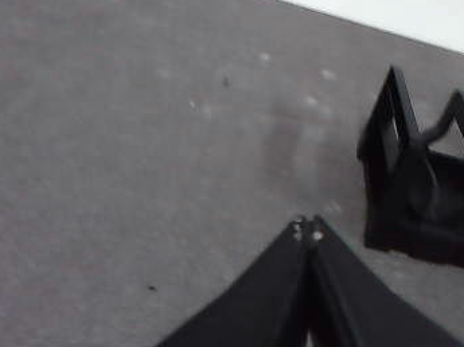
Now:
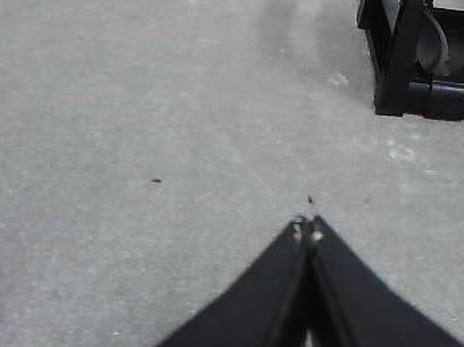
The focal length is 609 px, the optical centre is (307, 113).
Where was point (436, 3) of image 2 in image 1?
[431, 148]
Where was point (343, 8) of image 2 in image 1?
[345, 138]
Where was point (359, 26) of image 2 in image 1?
[358, 157]
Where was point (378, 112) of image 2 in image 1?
[367, 245]
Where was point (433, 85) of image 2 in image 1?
[422, 226]
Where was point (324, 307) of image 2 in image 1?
on the gripper
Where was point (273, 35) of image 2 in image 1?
[278, 156]
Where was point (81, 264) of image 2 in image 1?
out of view
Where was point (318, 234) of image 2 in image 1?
on the gripper
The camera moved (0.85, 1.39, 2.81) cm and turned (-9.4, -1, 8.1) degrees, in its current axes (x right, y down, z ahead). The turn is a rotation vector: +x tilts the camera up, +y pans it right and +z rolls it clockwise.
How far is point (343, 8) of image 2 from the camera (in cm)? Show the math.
Match in image 1: (345, 138)
Lens distortion: small
Without the rotation = (345, 138) rotated by (9.4, 1, -8.1) degrees = (352, 32)
Parallax in y = 32 - 8 = 24 px
Pixels from centre = 32 - 113 = -81 px
Depth = (focal length * move down - pixels from centre * move ahead) / parallax = (609 * 1.39 - (-81) * 2.81) / 24 = (846.51 - (-227.61)) / 24 = 1074.12 / 24 = 44.8 cm
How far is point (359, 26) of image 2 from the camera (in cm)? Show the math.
Match in image 1: (358, 157)
Lens distortion: small
Without the rotation = (358, 157) rotated by (9.4, 1, -8.1) degrees = (367, 49)
Parallax in y = 49 - 26 = 23 px
Pixels from centre = 49 - 113 = -64 px
Depth = (focal length * move down - pixels from centre * move ahead) / parallax = (609 * 1.39 - (-64) * 2.81) / 23 = (846.51 - (-179.84)) / 23 = 1026.35 / 23 = 44.6 cm
